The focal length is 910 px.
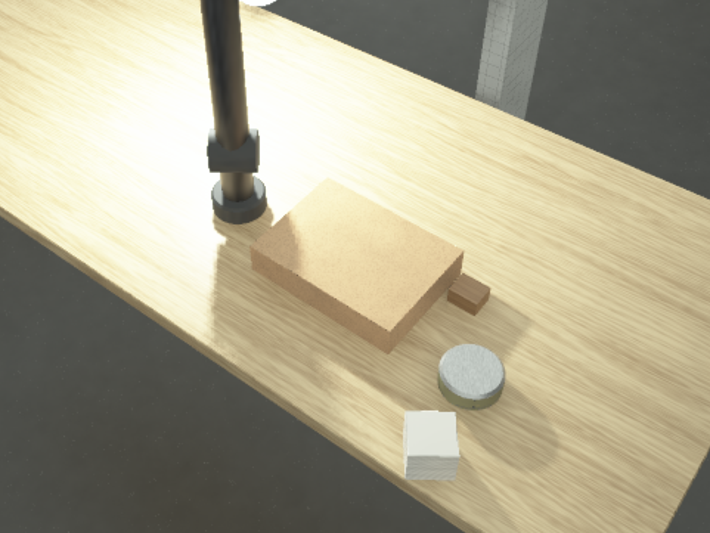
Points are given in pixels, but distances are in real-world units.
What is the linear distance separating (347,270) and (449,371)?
0.660ft

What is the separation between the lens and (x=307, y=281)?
1.267m

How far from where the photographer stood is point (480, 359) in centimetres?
121.1

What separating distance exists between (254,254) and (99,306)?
129.7 cm

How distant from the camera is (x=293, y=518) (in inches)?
82.68

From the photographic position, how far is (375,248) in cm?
130.8

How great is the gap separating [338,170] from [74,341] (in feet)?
3.995

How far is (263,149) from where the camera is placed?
1517mm

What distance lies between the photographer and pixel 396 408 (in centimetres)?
120.2

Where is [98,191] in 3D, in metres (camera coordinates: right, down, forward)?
(-0.417, -0.122, 1.449)

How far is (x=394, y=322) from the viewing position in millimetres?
1224

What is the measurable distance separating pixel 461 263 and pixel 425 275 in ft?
0.244

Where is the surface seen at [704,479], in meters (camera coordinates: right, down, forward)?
(0.797, 0.484, 2.196)

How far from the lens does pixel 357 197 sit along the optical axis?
1.374 meters
